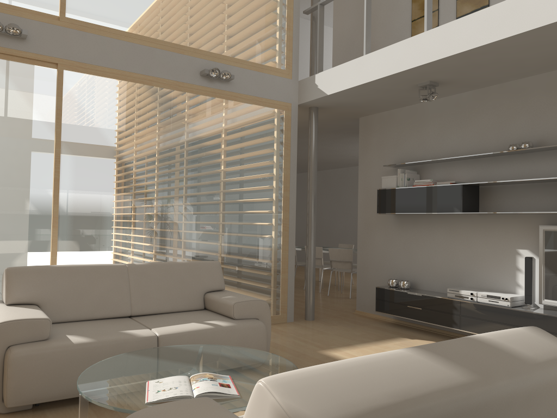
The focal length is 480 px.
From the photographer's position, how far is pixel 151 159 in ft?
16.3

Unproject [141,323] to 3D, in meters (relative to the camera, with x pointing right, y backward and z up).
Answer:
(-1.05, -3.71, -0.88)

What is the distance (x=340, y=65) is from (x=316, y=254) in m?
4.07

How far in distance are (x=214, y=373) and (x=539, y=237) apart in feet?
11.3

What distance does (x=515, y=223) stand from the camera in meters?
4.80

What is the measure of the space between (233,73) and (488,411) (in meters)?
4.83

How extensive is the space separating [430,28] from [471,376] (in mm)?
3944

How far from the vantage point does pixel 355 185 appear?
12199mm

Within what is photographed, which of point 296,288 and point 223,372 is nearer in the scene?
point 223,372

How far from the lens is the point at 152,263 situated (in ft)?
13.7

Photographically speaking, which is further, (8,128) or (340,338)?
(340,338)

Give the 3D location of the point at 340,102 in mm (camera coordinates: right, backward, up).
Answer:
(761, -5893, 1299)

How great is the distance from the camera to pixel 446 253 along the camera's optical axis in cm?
545

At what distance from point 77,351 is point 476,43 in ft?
12.5

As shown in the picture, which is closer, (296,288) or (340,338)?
(340,338)

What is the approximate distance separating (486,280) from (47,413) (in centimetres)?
418

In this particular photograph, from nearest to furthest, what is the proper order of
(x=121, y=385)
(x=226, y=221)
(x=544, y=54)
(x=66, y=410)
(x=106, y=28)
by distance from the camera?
1. (x=121, y=385)
2. (x=66, y=410)
3. (x=544, y=54)
4. (x=106, y=28)
5. (x=226, y=221)

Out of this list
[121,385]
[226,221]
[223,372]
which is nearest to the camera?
[121,385]

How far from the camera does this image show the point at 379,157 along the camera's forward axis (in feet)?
20.9

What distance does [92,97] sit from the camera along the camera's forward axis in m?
4.65

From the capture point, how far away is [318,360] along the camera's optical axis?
4280mm

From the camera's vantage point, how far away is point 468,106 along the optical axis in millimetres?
5294

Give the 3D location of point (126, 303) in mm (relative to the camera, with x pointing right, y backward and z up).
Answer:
(-1223, -3882, -764)
